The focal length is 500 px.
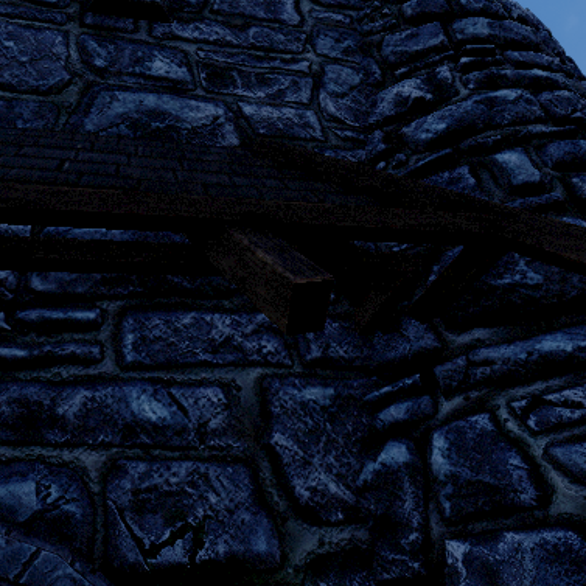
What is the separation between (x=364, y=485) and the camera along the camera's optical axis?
253 cm

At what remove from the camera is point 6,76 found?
3.41 meters

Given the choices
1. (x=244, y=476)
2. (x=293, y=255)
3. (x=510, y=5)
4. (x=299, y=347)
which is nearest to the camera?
(x=293, y=255)

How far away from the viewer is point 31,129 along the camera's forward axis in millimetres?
2971

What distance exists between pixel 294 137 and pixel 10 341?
8.08ft

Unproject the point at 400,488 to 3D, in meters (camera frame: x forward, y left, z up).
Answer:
(2.44, -0.52, -0.97)

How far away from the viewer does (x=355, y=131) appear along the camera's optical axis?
4.07 m

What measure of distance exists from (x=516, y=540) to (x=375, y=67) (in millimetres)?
3865

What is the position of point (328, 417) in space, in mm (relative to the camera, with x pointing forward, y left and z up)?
(2704, -186, -690)

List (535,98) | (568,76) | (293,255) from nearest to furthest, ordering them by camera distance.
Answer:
(293,255)
(535,98)
(568,76)

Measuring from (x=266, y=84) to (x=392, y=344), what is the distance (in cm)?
242

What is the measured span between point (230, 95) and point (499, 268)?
2382 millimetres

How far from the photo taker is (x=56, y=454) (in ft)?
7.31

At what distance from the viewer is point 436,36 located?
455 cm

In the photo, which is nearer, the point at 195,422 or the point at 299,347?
the point at 195,422

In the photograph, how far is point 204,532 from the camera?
2.23 m

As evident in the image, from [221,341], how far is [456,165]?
6.82 ft

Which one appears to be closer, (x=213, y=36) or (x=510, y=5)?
(x=213, y=36)

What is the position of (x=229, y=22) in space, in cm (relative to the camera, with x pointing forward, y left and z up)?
(442, 57, 232)

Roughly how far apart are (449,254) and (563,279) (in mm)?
604

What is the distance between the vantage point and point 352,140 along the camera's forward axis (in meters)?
4.00

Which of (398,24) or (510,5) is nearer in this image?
(398,24)

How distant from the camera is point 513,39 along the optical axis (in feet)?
15.4
